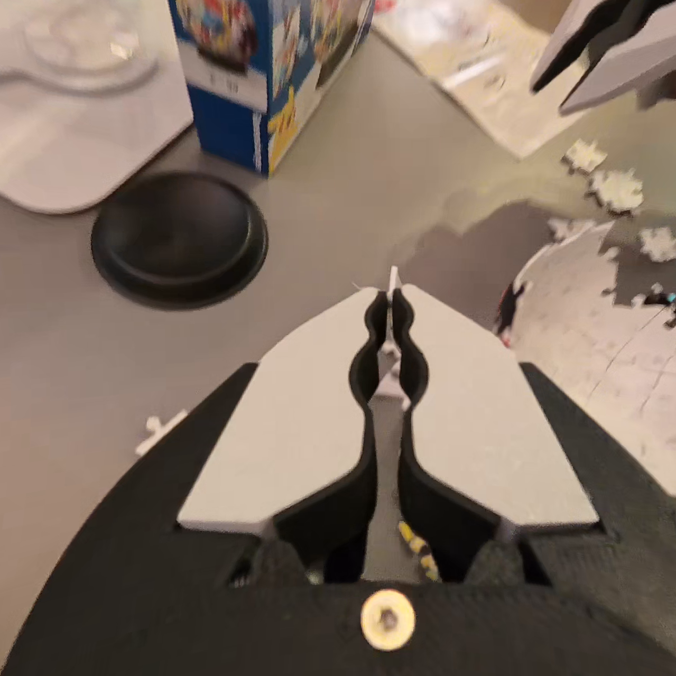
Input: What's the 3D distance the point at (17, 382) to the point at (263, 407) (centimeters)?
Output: Around 18.6 centimeters.
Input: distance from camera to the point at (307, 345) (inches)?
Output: Looks like 4.0 inches.
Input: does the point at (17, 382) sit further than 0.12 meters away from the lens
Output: yes
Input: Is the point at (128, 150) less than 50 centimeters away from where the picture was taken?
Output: yes
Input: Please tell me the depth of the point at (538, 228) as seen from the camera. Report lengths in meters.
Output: I'd say 0.292 meters.
